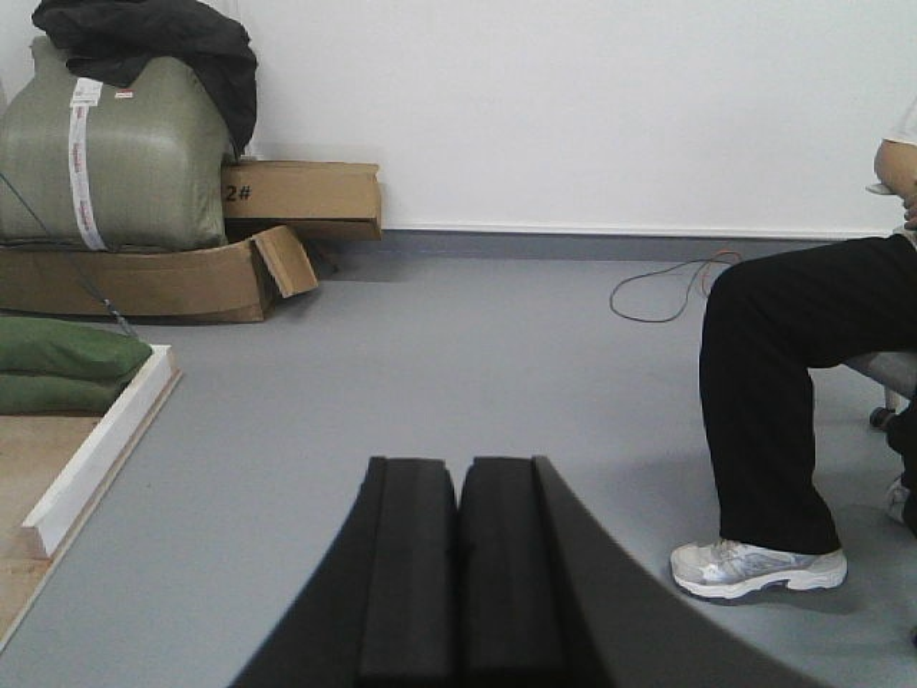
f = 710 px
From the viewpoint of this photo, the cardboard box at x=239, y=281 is 80.4 in away.
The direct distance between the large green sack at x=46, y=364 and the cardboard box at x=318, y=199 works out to 36.0 in.
